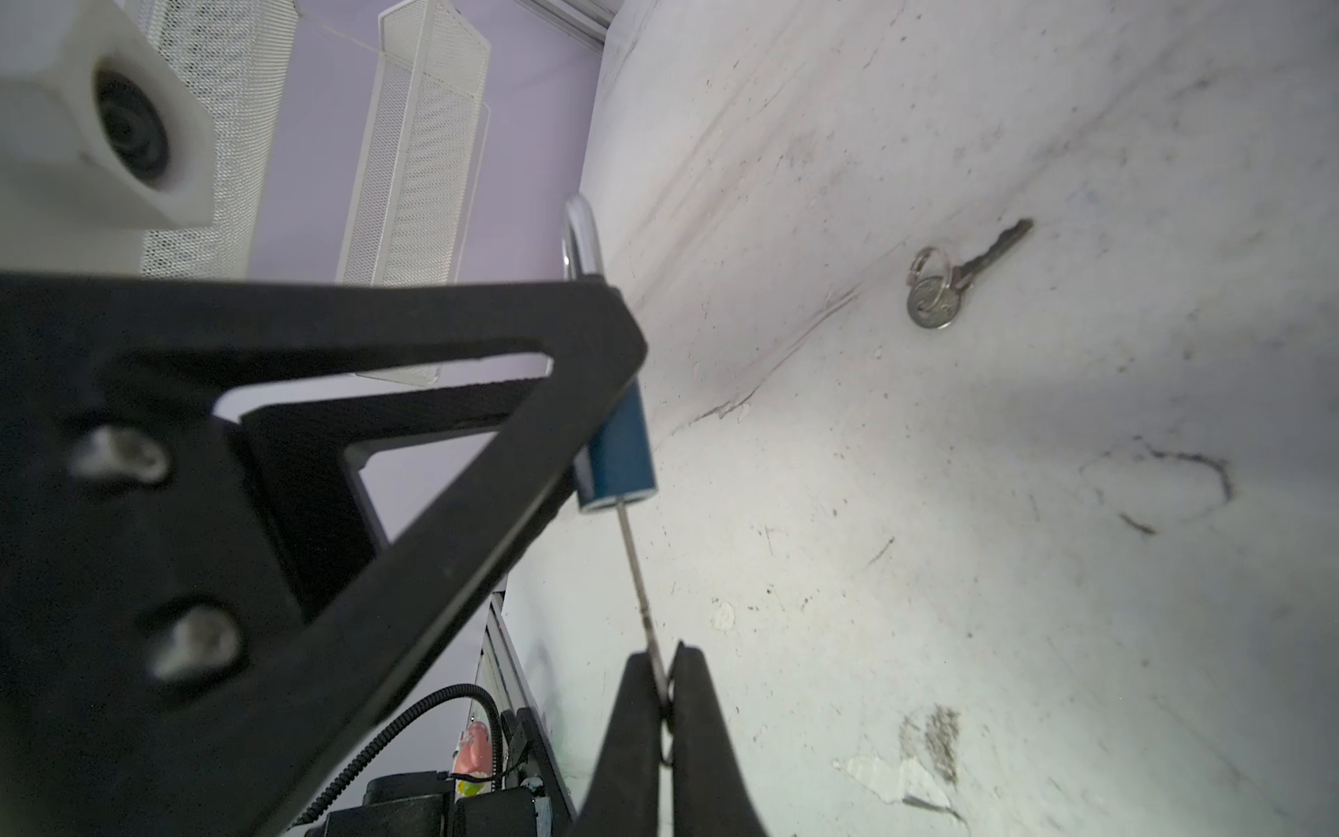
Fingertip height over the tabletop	3.9in
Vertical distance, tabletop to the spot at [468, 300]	5.7in
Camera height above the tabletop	6.0in
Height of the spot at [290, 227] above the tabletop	10.9in
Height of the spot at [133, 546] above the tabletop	6.8in
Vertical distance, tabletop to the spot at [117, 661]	6.7in
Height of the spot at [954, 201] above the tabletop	0.0in
